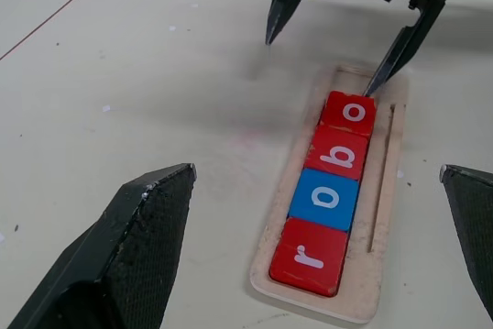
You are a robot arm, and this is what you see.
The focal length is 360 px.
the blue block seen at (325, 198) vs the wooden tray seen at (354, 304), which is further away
The blue block is the farther one.
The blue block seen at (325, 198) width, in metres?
My estimate is 0.029 m.
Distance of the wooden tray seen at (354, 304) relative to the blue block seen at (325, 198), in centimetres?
The distance is about 4.9 cm.
